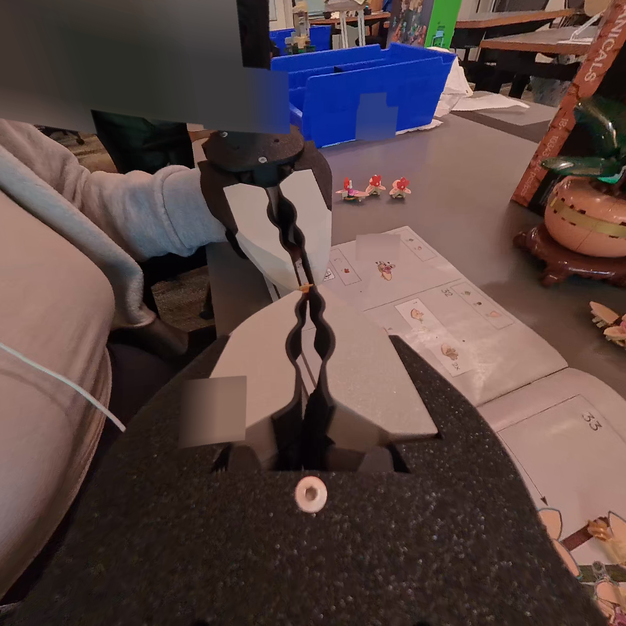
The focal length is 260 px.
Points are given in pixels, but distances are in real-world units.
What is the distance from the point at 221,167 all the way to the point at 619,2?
0.342 meters

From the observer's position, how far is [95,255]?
259 mm

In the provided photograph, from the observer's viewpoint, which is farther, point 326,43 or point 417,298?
point 326,43

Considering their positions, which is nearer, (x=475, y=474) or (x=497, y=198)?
(x=475, y=474)

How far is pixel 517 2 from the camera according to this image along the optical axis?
2.117 meters

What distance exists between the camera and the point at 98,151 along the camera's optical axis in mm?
2789

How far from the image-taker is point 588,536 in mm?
126

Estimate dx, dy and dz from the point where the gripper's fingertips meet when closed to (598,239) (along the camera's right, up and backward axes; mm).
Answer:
(212, 44, -51)

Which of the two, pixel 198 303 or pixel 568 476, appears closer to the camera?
pixel 568 476

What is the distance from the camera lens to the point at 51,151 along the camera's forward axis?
269mm

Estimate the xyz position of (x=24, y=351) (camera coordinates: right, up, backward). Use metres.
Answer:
(-0.157, -0.021, -0.143)

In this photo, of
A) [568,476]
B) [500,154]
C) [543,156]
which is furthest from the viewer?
[500,154]

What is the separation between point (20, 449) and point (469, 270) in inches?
13.31

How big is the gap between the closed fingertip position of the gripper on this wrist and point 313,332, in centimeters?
7.8

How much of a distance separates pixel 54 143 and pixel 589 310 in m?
0.527

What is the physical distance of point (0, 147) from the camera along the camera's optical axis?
0.619ft

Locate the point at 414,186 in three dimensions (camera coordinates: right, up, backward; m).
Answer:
(0.145, 0.181, -0.373)

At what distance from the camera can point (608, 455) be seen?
0.473 feet

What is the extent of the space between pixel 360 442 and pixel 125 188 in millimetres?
348

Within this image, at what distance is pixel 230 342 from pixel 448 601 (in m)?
0.078

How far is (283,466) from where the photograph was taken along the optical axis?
15.4 centimetres

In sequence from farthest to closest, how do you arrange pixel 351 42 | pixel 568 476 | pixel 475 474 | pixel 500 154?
1. pixel 351 42
2. pixel 500 154
3. pixel 568 476
4. pixel 475 474

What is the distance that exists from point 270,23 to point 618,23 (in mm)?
6281

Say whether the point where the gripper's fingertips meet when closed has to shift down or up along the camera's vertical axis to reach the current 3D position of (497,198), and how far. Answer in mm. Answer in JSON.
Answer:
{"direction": "up", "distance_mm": 137}

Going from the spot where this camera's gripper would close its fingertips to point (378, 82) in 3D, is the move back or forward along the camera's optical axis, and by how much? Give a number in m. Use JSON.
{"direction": "forward", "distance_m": 0.298}

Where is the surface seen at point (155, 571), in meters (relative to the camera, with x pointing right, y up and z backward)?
(-0.024, -0.040, -0.041)

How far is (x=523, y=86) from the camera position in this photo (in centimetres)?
179.2
